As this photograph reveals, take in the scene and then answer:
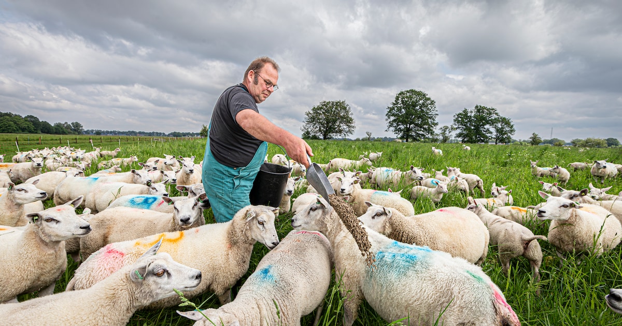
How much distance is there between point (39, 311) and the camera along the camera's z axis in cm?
190

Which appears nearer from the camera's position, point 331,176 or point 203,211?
point 203,211

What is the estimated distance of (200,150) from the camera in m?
12.6

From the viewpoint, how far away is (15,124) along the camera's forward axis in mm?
64562

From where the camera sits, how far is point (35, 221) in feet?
9.75

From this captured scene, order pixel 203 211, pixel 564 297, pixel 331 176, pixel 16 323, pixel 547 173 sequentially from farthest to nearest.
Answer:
pixel 547 173
pixel 331 176
pixel 203 211
pixel 564 297
pixel 16 323

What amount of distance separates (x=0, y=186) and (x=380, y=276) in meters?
8.48

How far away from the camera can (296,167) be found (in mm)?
9805

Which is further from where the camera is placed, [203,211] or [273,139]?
[203,211]

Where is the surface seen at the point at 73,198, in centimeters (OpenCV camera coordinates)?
(-512, 77, 560)

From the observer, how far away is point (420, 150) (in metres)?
14.0

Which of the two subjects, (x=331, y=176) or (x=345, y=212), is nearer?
(x=345, y=212)

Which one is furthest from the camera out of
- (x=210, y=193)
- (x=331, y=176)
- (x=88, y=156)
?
(x=88, y=156)

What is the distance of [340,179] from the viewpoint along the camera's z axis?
262 inches

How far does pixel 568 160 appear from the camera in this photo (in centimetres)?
1223

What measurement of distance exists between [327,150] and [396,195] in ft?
29.9

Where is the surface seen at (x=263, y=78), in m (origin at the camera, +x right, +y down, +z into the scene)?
(-0.63, -1.12, 3.46)

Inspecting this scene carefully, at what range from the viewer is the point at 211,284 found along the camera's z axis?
294 cm

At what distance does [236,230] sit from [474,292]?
2460 mm

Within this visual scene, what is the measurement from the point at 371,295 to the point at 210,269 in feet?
5.78

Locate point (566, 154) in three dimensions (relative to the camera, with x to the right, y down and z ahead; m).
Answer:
(14.31, -0.48, 14.56)

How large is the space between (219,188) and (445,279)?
2.89 meters

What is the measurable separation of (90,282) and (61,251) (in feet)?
3.32
